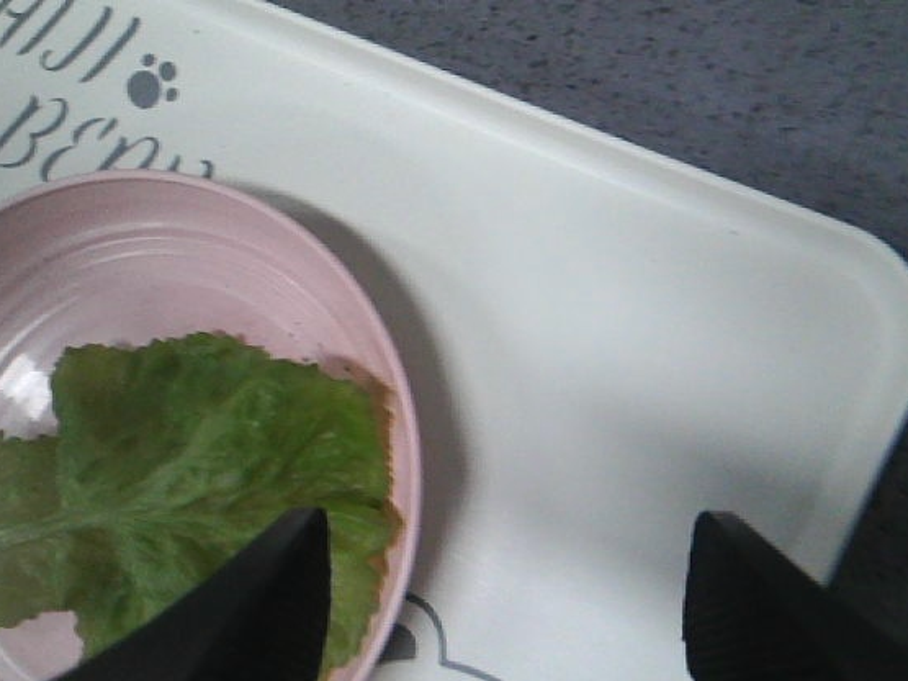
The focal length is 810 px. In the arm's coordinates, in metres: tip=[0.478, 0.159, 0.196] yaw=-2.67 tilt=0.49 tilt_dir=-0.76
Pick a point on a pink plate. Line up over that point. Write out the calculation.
Pink plate: at (112, 257)
Spot straight below the gripper: (576, 506)
Offset right in the image ~ -0.161 m
Offset up in the image ~ 0.080 m
Image right, in the arm's axes = (cos(yaw), sin(yaw)) = (cos(-2.67), sin(-2.67)) = (-0.891, -0.454)
Image up, in the arm's axes = (-sin(yaw), cos(yaw)) = (0.454, -0.891)
Move = offset right * image right + offset up * image up = -0.161 * (-0.891, -0.454) + 0.080 * (0.454, -0.891) = (0.180, 0.002) m
Goal = tip + move = (0.478, 0.159) + (0.180, 0.002) = (0.658, 0.161) m
Distance to move = sqrt(0.180**2 + 0.002**2) = 0.180 m
Lined up before the move (within 0.02 m)? 0.180 >= 0.02, so no
